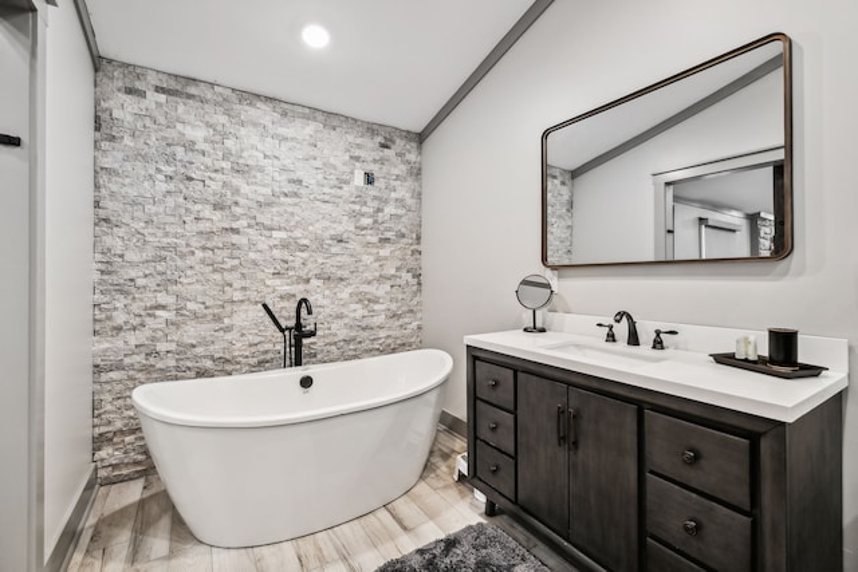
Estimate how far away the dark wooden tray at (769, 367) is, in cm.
114.8
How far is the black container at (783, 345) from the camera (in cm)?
115.9
